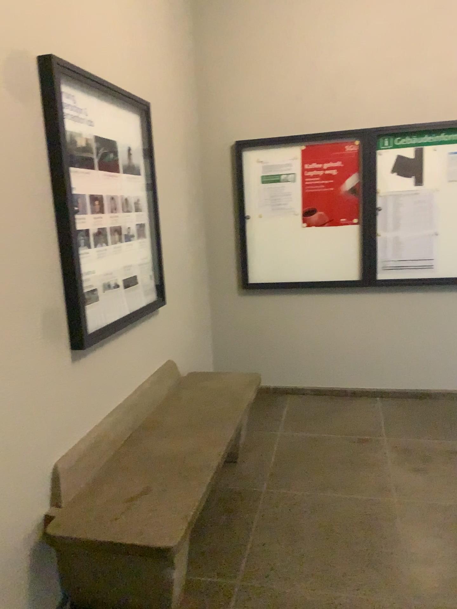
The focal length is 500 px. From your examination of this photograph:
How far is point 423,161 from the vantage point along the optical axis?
3.54m

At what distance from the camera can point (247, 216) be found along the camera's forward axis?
390 centimetres

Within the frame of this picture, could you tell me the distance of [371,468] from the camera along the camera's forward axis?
2855 millimetres

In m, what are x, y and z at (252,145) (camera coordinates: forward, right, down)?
(3.80, 0.19, -1.15)

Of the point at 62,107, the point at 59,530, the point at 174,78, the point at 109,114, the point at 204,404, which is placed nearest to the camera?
the point at 59,530

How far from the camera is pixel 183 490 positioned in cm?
191

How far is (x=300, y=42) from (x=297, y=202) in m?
1.12

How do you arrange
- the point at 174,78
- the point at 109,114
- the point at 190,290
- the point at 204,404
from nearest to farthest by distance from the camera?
the point at 109,114, the point at 204,404, the point at 174,78, the point at 190,290

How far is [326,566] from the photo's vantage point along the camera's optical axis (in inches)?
83.6

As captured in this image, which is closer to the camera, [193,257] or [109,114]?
[109,114]

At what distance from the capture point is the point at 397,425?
11.0 ft

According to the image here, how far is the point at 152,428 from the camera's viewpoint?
8.17 ft

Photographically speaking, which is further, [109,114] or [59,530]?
[109,114]

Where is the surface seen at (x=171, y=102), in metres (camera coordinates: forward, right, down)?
(3.19, -0.36, -1.24)

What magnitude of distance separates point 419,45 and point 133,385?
9.62 feet

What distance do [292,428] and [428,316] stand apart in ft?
4.32

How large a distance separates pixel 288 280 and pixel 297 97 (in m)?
1.35

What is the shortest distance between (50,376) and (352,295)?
2558 millimetres

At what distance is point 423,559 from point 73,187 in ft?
6.97

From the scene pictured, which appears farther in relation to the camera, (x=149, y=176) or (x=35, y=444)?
(x=149, y=176)

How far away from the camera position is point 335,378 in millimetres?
3980

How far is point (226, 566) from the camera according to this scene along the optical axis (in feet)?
7.11

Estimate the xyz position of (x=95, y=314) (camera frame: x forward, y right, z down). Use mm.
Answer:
(2215, -581, 71)
